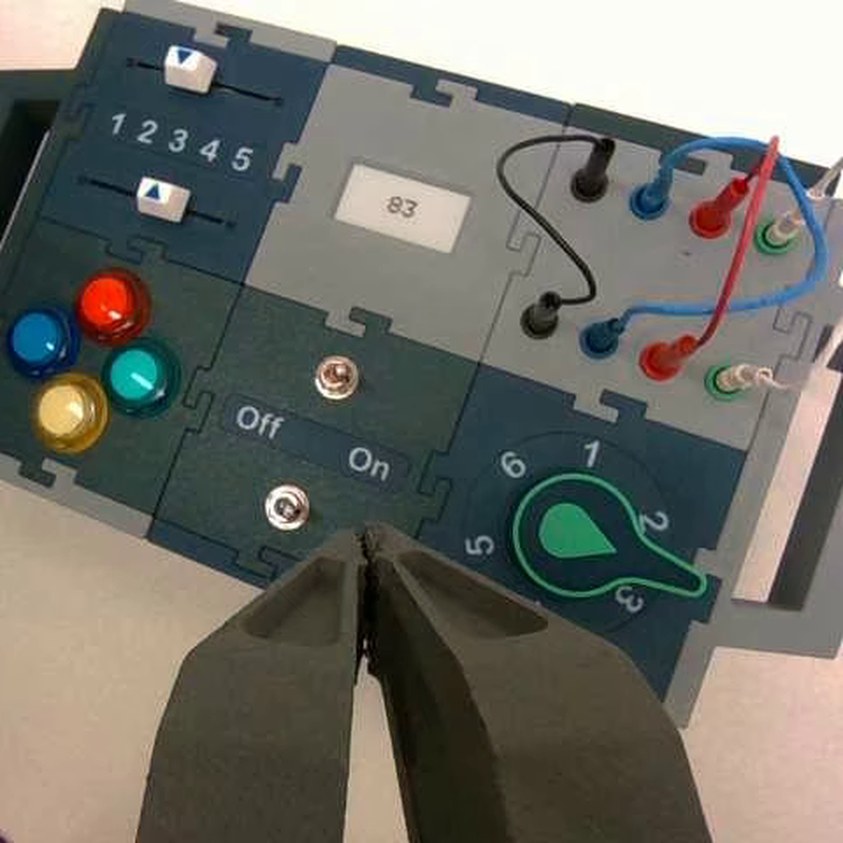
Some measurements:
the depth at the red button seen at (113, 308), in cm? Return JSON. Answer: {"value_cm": 30.4}
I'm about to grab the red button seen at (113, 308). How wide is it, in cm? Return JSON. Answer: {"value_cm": 3.0}
